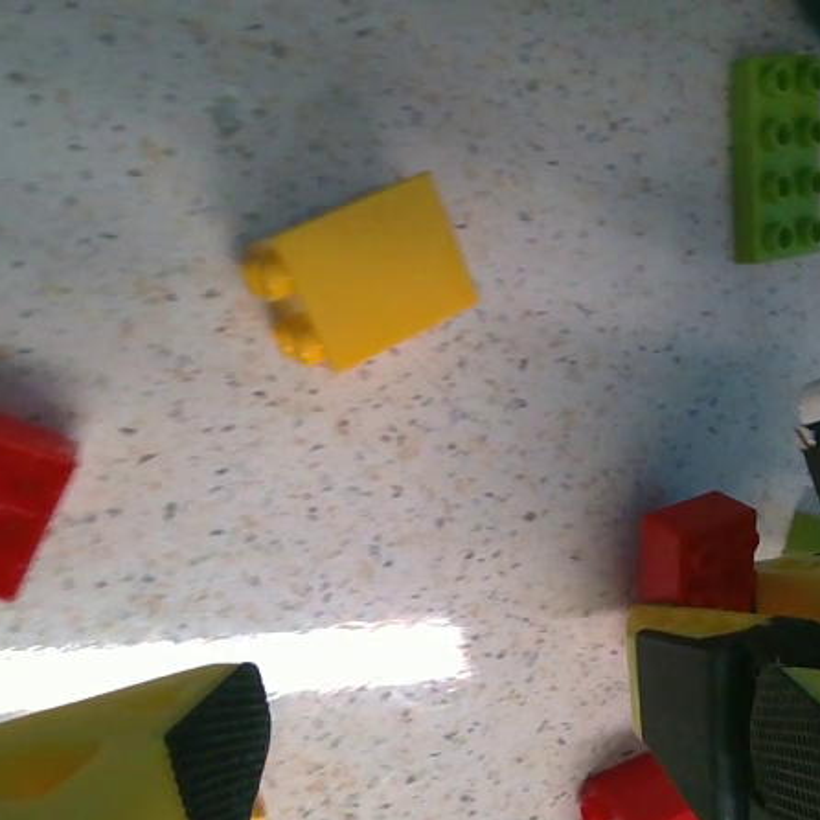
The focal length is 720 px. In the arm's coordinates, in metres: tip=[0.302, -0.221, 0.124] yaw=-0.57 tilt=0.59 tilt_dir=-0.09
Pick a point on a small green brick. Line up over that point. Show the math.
Small green brick: at (780, 127)
Spot straight below the gripper: (292, 493)
Offset right in the image ≈ 0.157 m
Offset up in the image ≈ 0.103 m
Image right, in the arm's axes = (cos(yaw), sin(yaw)) = (cos(-0.57), sin(-0.57)) = (0.842, -0.540)
Image up, in the arm's axes = (-sin(yaw), cos(yaw)) = (0.540, 0.842)
Move = offset right × image right + offset up × image up = 0.157 × (0.842, -0.540) + 0.103 × (0.540, 0.842) = (0.188, 0.002) m
New position = tip + move = (0.302, -0.221) + (0.188, 0.002) = (0.490, -0.219) m
Distance to move = √(0.188² + 0.002²) = 0.188 m
Already lined up (within 0.02 m)? 0.188 ≥ 0.02, so no
